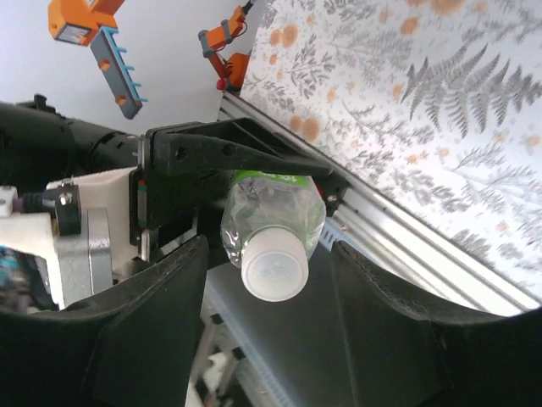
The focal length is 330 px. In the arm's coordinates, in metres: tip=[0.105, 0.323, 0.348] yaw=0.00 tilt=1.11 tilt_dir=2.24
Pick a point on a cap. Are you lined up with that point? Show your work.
Cap: at (273, 270)
Going straight down, the gripper lands at: (274, 244)
Error right in the picture ≈ -0.001 m
Error up in the picture ≈ -0.012 m
Picture right, in the arm's axes = (cos(yaw), sin(yaw)) = (cos(0.00), sin(0.00)) = (1.000, 0.000)
Picture up, in the arm's axes = (-sin(yaw), cos(yaw)) = (0.000, 1.000)
Move = error right × picture right + error up × picture up = -0.001 × (1.000, 0.000) + (-0.012) × (0.000, 1.000) = (-0.001, -0.012) m
Goal = tip + move = (0.105, 0.323) + (-0.001, -0.012) = (0.104, 0.311) m
Length of the move = √((-0.001)² + (-0.012)²) = 0.012 m
Lined up (within 0.02 m)? 0.012 < 0.02, so yes
